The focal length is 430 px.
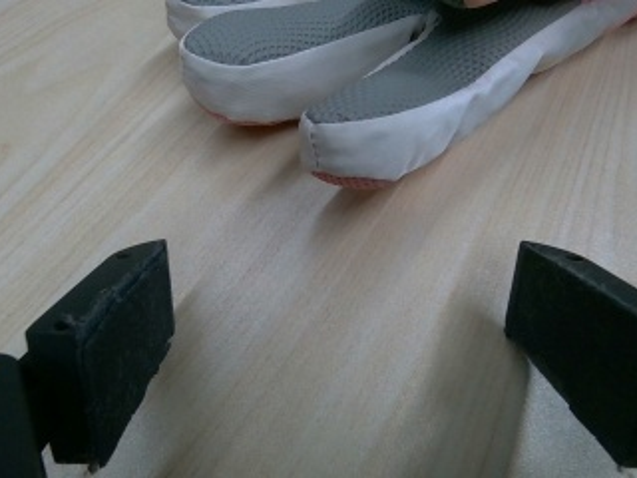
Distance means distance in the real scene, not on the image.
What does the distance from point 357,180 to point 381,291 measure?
29 mm

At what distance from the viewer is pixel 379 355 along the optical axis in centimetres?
10.3

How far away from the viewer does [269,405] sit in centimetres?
9.7

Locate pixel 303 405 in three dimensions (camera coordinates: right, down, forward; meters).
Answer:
(-0.003, 0.037, 0.097)

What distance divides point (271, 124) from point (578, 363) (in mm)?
102

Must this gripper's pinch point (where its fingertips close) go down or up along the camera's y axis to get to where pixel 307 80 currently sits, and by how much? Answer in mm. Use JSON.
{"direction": "up", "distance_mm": 49}

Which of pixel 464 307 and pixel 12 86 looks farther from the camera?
pixel 12 86

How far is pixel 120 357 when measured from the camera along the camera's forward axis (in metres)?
0.070

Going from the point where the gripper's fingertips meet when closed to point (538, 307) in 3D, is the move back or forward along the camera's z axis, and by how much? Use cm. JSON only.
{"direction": "back", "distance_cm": 3.3}

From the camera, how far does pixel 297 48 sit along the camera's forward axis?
110 mm

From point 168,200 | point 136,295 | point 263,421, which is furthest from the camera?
point 168,200

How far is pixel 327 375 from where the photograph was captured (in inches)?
3.95

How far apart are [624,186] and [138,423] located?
146 mm

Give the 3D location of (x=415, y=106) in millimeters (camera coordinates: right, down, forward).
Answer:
(22, -30, 98)

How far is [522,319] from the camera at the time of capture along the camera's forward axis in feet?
0.314

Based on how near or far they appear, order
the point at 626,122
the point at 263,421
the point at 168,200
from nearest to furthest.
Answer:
the point at 263,421
the point at 168,200
the point at 626,122

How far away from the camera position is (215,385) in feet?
0.322

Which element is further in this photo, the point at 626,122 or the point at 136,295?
the point at 626,122

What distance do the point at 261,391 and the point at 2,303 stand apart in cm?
6.9

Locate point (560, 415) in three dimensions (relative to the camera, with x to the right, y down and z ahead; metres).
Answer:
(0.054, 0.040, 0.098)

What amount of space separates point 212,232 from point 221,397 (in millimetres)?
43

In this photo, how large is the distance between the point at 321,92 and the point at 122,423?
9.2 cm

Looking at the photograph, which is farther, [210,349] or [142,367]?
[210,349]

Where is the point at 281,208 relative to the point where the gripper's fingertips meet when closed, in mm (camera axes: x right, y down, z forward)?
(-16, -16, 7)

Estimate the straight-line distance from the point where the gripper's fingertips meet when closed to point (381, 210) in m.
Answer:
0.022

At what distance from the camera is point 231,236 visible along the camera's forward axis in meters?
0.116

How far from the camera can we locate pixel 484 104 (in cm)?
11.2
